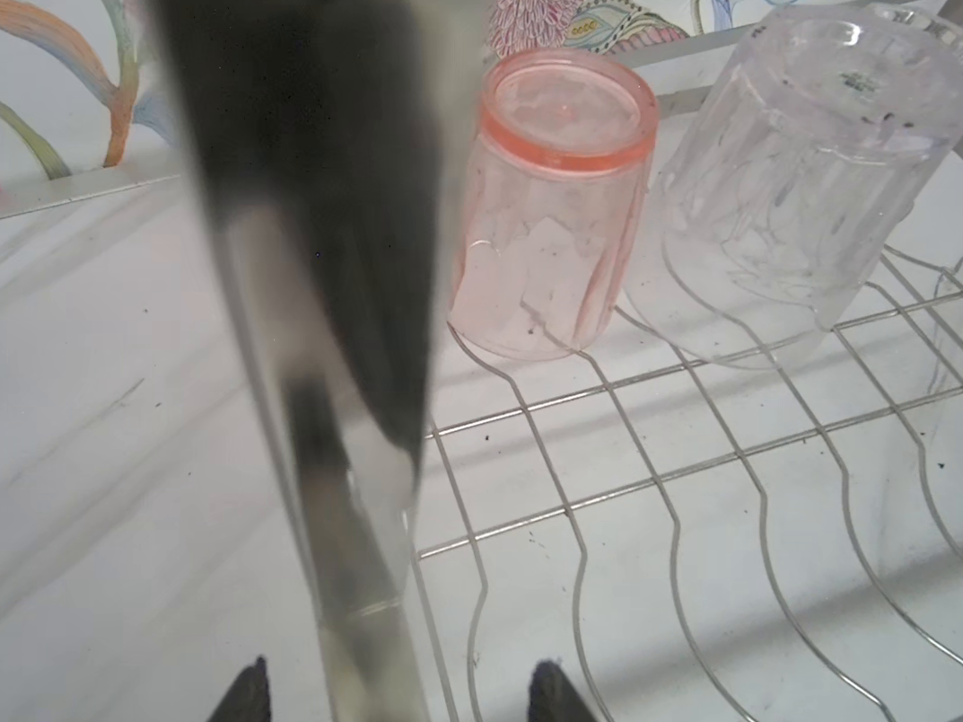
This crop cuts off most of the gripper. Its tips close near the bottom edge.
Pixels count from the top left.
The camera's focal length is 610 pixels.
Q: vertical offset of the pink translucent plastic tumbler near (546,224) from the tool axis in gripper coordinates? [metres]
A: Move 0.039m up.
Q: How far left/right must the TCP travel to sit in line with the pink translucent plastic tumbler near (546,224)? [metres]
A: Close to 0.046m to the right.
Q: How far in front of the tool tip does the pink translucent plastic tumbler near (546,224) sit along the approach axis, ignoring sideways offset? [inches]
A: Roughly 4.7in.
